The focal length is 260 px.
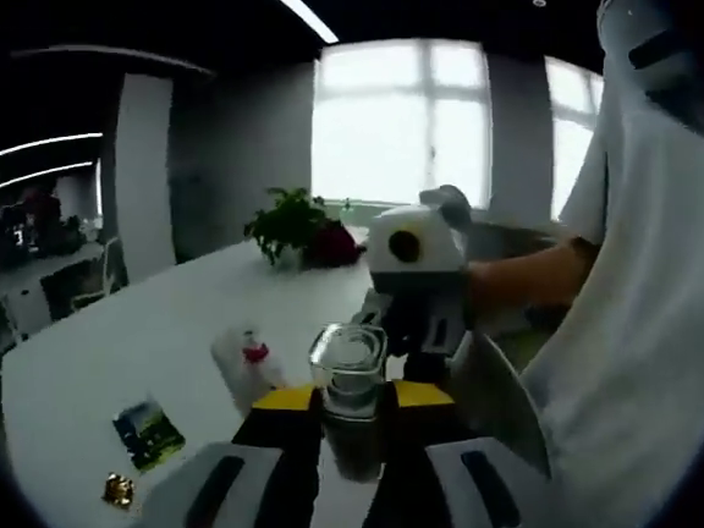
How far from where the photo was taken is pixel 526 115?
1747 mm

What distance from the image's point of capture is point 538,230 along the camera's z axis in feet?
6.739

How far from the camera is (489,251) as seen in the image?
1.552m

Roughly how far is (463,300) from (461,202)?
7.5cm

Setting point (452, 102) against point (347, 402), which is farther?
point (452, 102)

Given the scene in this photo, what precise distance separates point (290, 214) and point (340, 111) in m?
1.840

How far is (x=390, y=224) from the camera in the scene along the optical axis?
0.184 m

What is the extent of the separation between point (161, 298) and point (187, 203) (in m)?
3.060

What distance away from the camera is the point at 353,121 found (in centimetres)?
230.9

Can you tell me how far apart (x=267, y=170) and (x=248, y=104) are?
3.011ft

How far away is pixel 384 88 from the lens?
2.119 meters

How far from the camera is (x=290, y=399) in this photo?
0.305ft

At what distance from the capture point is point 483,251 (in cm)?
155.1

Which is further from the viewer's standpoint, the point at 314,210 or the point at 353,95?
the point at 353,95

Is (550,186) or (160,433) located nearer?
(160,433)

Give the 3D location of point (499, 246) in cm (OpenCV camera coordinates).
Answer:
(100.2, -12.0, 155.9)

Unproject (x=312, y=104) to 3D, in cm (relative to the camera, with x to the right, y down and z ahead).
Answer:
(-41.3, -168.6, 234.7)
